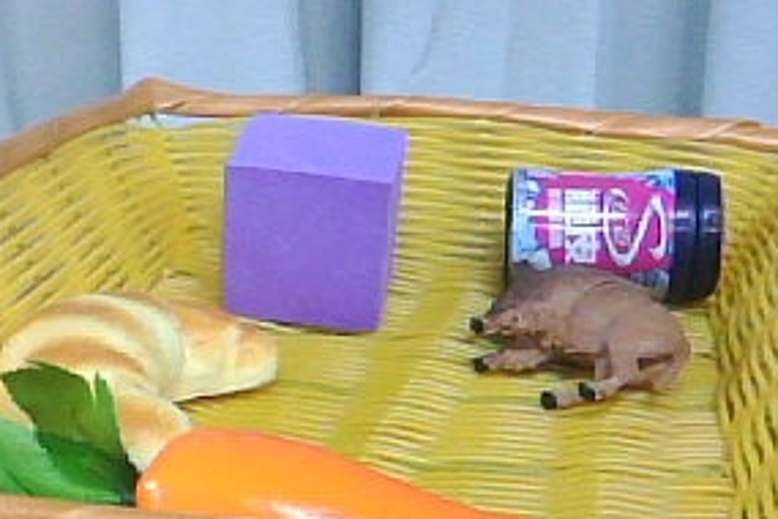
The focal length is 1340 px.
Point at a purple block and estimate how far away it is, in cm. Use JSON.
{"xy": [309, 181], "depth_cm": 46.1}
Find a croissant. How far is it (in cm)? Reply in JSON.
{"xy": [165, 351], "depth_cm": 40.0}
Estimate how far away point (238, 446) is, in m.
0.309
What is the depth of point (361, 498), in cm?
29.6
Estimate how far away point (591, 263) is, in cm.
49.2
